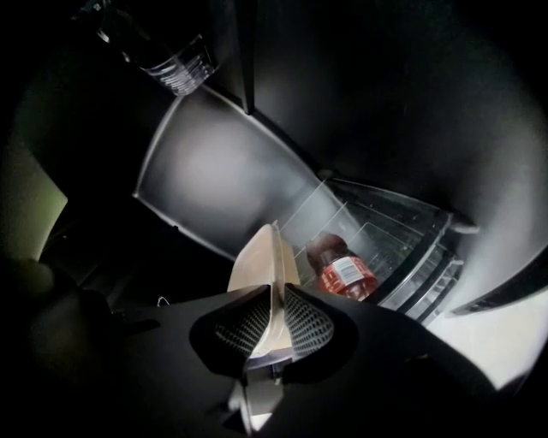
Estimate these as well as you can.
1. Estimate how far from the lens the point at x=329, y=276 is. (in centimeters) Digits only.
14.0
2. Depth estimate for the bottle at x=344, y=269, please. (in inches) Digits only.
5.1
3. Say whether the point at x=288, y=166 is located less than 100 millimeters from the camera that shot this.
no
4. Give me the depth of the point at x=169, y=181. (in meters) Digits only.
0.230
